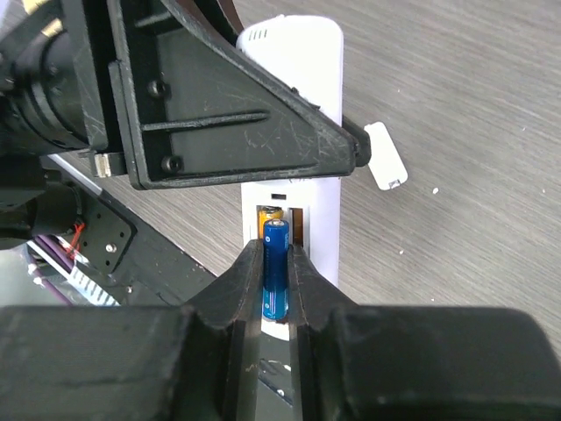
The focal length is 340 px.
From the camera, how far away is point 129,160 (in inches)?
5.29

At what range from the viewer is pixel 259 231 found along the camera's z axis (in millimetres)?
153

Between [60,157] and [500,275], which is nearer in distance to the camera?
[500,275]

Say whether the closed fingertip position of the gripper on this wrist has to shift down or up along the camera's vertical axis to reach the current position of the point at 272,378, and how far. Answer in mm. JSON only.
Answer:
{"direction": "down", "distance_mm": 154}

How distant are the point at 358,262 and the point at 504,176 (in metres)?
0.143

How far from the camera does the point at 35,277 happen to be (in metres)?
0.438

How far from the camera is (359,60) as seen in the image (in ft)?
1.042

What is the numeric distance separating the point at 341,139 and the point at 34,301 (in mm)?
500

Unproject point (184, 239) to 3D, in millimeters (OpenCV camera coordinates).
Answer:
(-107, 33, 379)

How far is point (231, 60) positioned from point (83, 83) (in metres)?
0.061

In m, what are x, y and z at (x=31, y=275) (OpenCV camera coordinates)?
(-0.328, 0.086, 0.444)

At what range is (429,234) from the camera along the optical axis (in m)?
0.304

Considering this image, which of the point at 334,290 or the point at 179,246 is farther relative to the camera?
the point at 179,246

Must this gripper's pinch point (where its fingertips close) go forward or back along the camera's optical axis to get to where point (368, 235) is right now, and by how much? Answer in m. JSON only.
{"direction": "forward", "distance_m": 0.170}

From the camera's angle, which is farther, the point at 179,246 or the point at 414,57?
the point at 179,246

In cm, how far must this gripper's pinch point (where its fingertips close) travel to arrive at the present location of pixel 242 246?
21.4

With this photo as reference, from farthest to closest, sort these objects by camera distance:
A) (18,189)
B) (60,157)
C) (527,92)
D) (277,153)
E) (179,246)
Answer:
(60,157) → (179,246) → (527,92) → (18,189) → (277,153)

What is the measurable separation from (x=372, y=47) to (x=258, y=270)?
28.0cm

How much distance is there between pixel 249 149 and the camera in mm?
132

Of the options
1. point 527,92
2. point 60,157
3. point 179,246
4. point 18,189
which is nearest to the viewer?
point 18,189

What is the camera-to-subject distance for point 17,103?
164 millimetres

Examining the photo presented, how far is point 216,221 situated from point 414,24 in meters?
0.265

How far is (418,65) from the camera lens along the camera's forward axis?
30.3 centimetres

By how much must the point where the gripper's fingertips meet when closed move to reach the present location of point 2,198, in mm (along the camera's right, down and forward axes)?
(-173, -25, 64)

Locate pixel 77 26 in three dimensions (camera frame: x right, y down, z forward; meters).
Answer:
(-0.078, -0.070, 0.129)

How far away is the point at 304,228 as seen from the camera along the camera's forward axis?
0.143 meters
